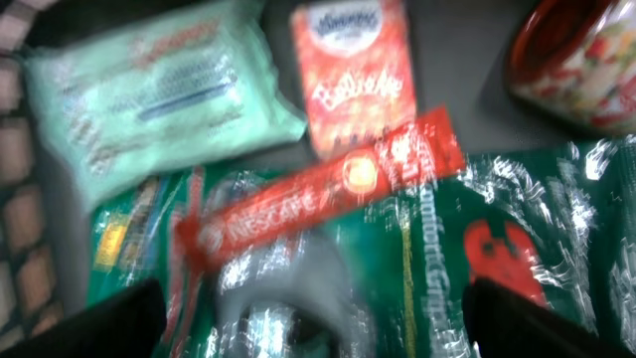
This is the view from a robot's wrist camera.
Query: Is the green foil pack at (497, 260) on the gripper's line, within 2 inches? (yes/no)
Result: no
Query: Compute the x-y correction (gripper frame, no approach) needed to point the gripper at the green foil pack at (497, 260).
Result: right: 8.3 centimeters / down: 2.6 centimeters
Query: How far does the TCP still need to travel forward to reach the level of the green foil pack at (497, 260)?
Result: about 4.5 centimeters
